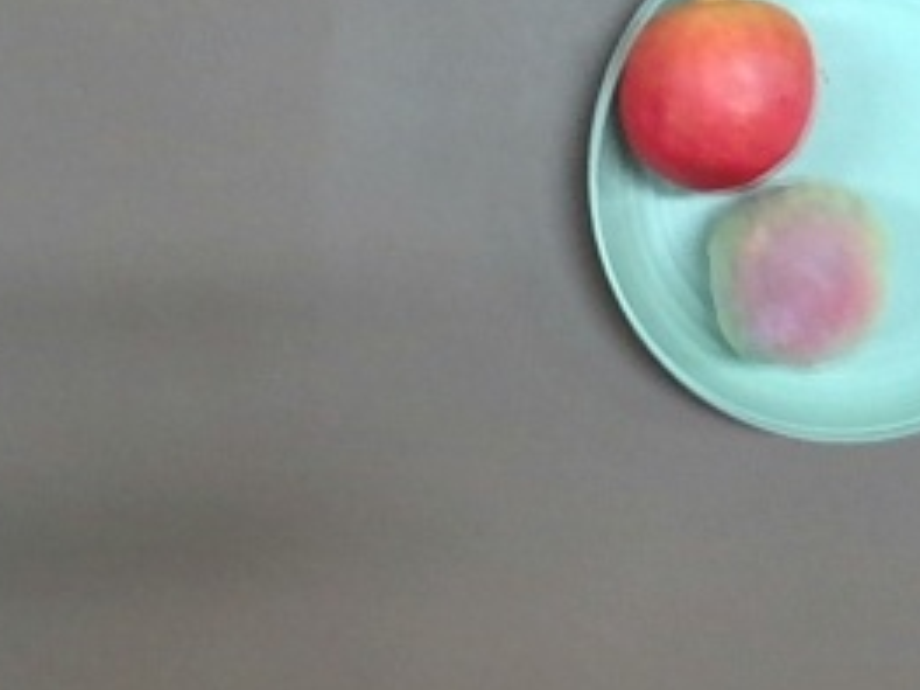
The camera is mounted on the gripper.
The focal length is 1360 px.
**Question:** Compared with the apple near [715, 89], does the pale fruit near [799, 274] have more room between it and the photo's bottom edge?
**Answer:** no

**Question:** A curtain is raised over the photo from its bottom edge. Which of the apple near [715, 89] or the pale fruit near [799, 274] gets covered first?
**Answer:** the pale fruit

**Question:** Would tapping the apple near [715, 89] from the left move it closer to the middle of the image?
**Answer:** no

